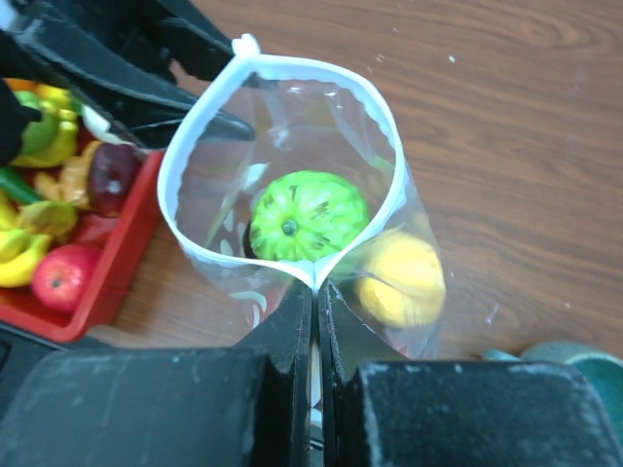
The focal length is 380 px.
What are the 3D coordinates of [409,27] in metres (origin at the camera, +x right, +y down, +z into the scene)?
(0.121, -0.286, 0.512)

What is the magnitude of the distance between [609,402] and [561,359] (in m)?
0.084

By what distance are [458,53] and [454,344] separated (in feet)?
1.211

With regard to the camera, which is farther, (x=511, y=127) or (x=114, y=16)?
(x=511, y=127)

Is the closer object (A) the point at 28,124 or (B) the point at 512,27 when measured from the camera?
(A) the point at 28,124

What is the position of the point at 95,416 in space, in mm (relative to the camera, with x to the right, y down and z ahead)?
(-18, 14, 31)

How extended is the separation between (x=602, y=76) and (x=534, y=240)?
238 millimetres

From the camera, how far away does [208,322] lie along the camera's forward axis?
0.438m

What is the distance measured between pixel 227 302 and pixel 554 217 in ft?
1.285

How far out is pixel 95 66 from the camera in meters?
0.198

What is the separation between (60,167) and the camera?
0.482m

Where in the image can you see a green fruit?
[307, 216]

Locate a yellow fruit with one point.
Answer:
[399, 277]

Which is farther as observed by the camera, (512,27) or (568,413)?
(512,27)

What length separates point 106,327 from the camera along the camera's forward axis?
0.445m

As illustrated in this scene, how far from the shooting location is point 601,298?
0.417 m

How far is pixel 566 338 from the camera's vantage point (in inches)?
16.14

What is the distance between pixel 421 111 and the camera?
0.482 meters

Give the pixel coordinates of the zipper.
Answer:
(384, 117)

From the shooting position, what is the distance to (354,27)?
51.7 centimetres
